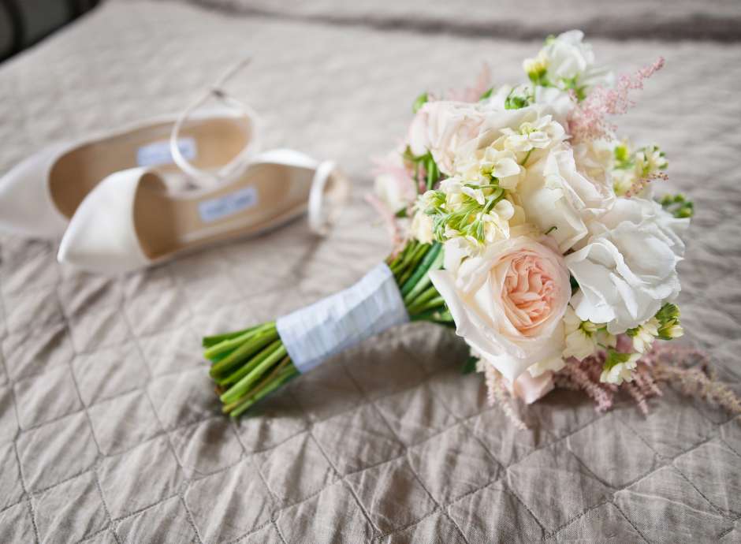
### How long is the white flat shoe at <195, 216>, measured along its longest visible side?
254mm

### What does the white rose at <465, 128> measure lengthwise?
92mm

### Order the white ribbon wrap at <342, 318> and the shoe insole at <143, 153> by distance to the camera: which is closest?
the white ribbon wrap

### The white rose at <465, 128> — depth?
506mm

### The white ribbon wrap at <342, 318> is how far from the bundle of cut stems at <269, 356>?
58mm

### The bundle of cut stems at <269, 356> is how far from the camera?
577mm

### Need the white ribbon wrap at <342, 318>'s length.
89mm

